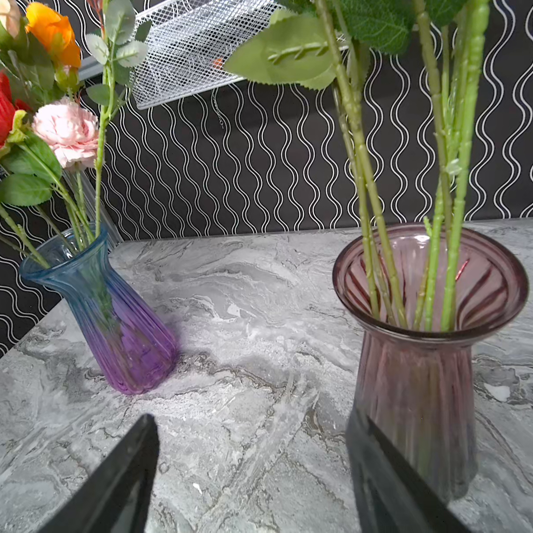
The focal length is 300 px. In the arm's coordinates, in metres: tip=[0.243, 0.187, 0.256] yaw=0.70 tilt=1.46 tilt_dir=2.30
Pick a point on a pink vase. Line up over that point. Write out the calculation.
Pink vase: pixel (417, 369)
Spot straight below the gripper: below the picture
Error right in the picture ≈ 0.082 m
Error up in the picture ≈ 0.062 m
Picture right, in the arm's axes = (cos(yaw), sin(yaw)) = (cos(0.70), sin(0.70)) = (0.765, 0.644)
Picture up, in the arm's axes = (-sin(yaw), cos(yaw)) = (-0.644, 0.765)
Move = error right × picture right + error up × picture up = 0.082 × (0.765, 0.644) + 0.062 × (-0.644, 0.765) = (0.023, 0.100) m
Target = tip + move = (0.243, 0.187) + (0.023, 0.100) = (0.266, 0.287) m
Distance to move = √(0.023² + 0.100²) = 0.103 m
Lined up already (within 0.02 m)? 0.103 ≥ 0.02, so no
